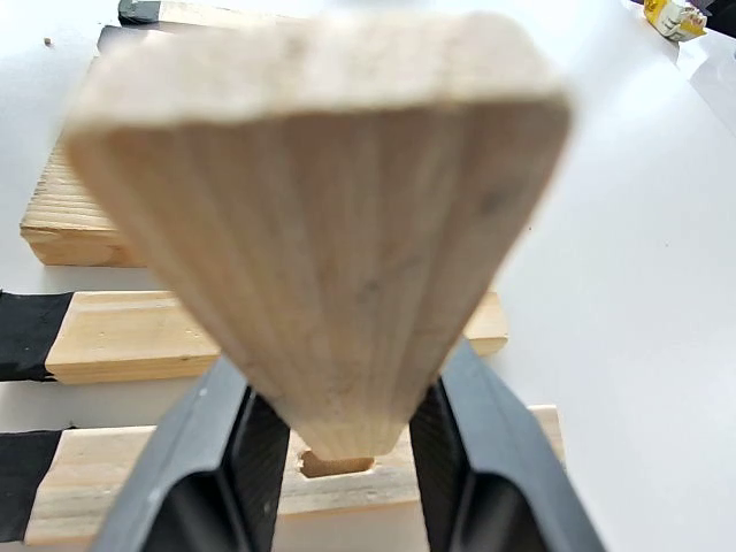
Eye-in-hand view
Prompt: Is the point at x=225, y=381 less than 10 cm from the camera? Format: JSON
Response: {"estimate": true}

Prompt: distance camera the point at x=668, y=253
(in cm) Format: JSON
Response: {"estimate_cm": 26.8}

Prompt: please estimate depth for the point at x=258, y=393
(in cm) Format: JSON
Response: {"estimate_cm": 6.7}

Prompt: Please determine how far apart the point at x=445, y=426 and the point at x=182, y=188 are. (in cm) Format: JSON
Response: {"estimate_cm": 5.5}

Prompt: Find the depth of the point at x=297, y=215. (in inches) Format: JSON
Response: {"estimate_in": 1.4}

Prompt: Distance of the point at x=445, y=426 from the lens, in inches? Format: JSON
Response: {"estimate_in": 2.5}

